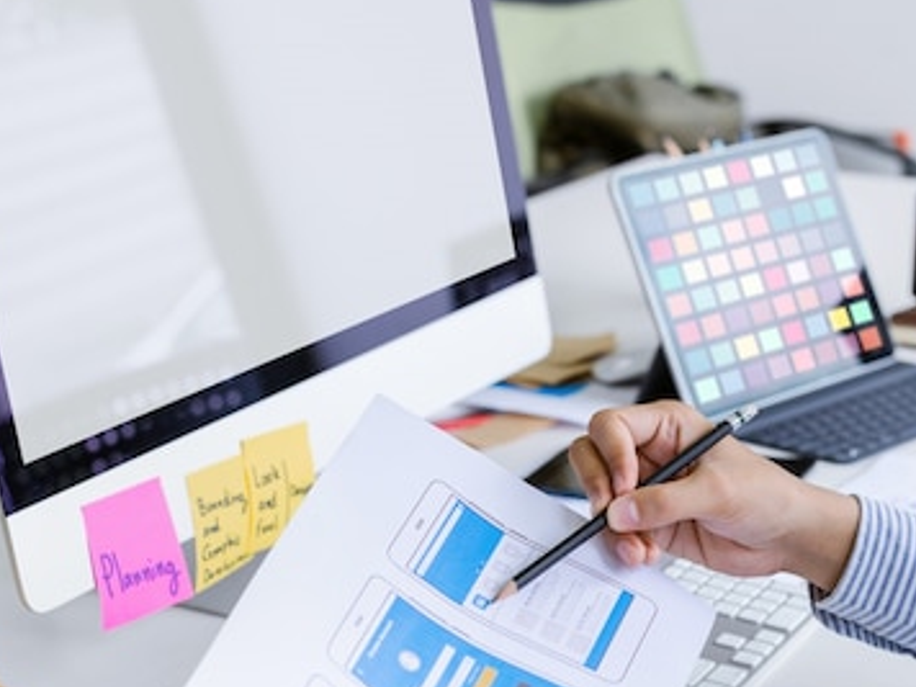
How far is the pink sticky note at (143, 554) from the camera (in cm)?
108.4
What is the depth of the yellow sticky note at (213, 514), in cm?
112.8
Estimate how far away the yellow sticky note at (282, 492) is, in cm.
117.3
